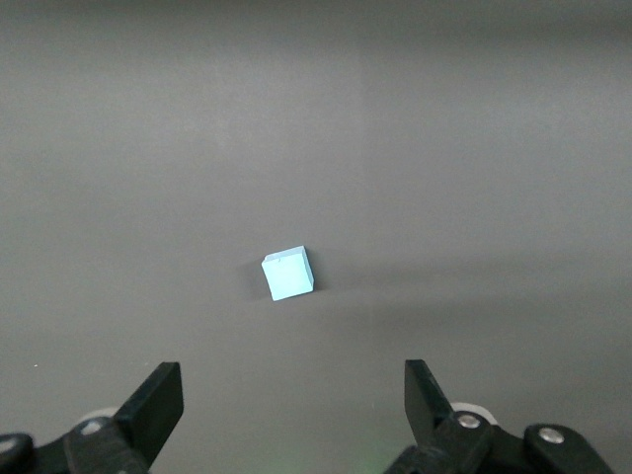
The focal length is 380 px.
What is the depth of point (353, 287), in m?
0.61
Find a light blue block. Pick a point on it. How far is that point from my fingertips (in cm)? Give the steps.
Where the fingertips would meet: at (295, 385), depth ≈ 16.4 cm
Light blue block: at (286, 269), depth ≈ 55.8 cm
Forward = object depth - fingertip depth = 55.8 - 16.4 = 39.4 cm
Right of the fingertips ≈ -3.7 cm
Down from the fingertips ≈ -2.2 cm
Distance = √(forward² + right² + down²) = √(39.4² + (-3.7)² + (-2.2)²) = 39.6 cm
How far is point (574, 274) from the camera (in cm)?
60.9
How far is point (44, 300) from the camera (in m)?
0.62
